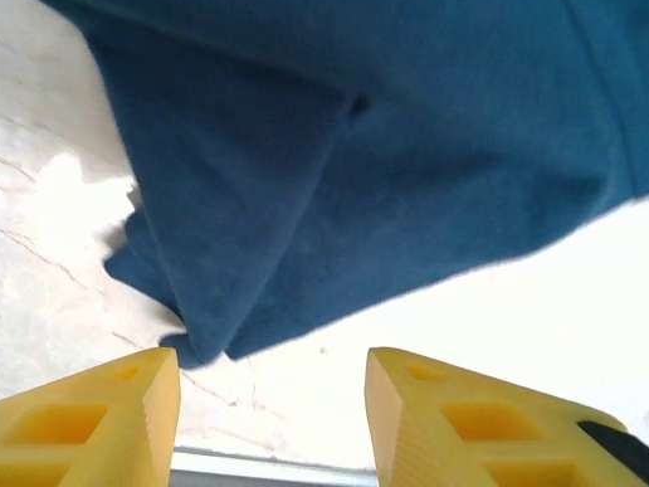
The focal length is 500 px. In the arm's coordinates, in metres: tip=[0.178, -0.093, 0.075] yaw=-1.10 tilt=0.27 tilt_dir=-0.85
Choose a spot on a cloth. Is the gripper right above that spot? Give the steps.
Cloth: at (338, 150)
Going straight down, the gripper lands at: (227, 257)
Gap right in the picture ≈ 0.034 m
Gap up in the picture ≈ 0.025 m
Picture right, in the arm's axes = (cos(yaw), sin(yaw)) = (cos(-1.10), sin(-1.10)) = (0.454, -0.891)
Picture up, in the arm's axes = (-sin(yaw), cos(yaw)) = (0.891, 0.454)
Move = gap right · picture right + gap up · picture up = 0.034 · (0.454, -0.891) + 0.025 · (0.891, 0.454) = (0.038, -0.019) m
Target = tip + move = (0.178, -0.093) + (0.038, -0.019) = (0.216, -0.112) m
Length of the move = √(0.038² + (-0.019)²) = 0.042 m
Lined up (within 0.02 m)? 0.042 ≥ 0.02, so no
